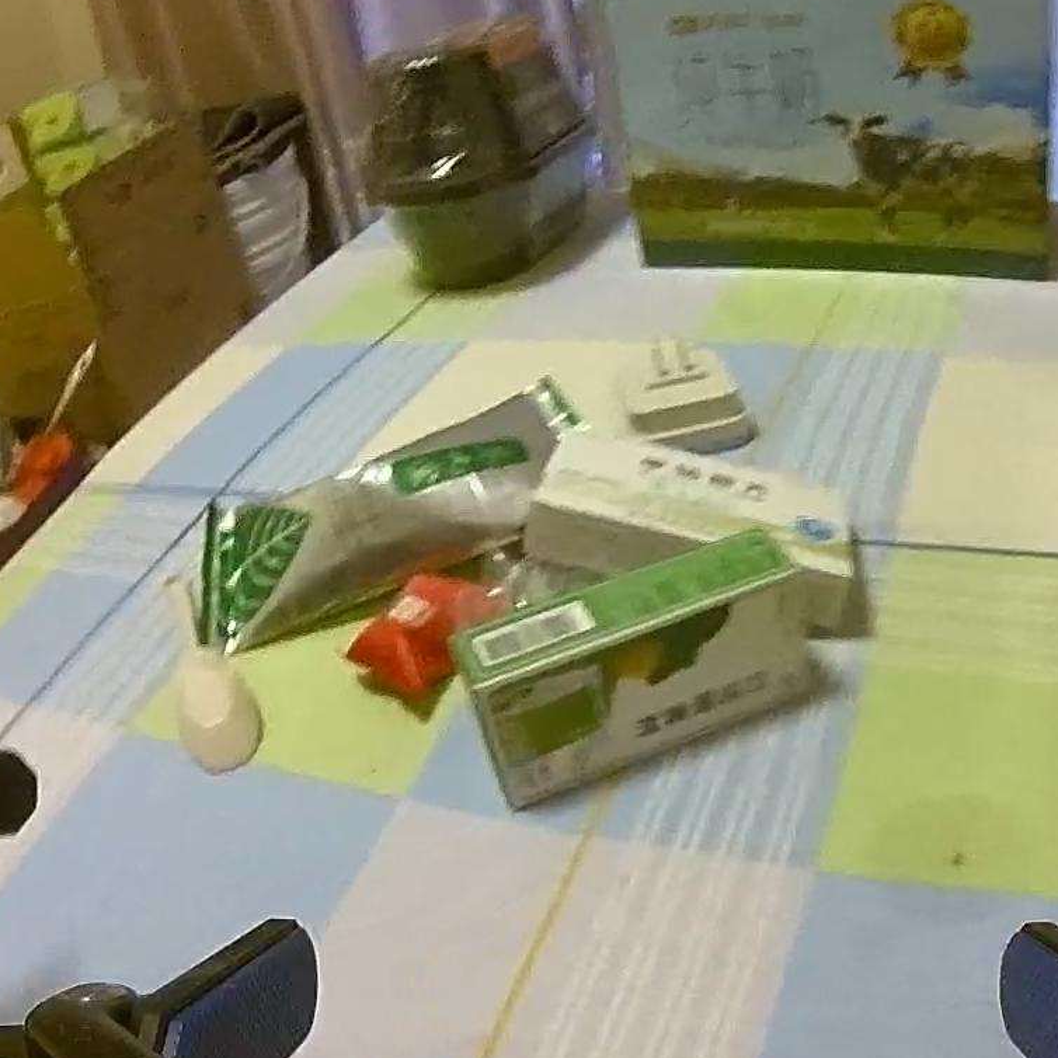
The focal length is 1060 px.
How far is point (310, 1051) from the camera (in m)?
0.286
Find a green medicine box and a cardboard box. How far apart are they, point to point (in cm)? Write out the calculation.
Green medicine box: pixel (595, 679), depth ≈ 33.0 cm
Cardboard box: pixel (860, 117), depth ≈ 55.8 cm
Difference across the image ≈ 36.5 cm
Depth difference = 55.8 - 33.0 = 22.8 cm
Straight-line distance = √(difference across the image² + depth difference²) = √(36.5² + 22.8²) = 43.0 cm
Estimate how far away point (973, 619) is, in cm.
39.0
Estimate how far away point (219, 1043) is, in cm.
9.4
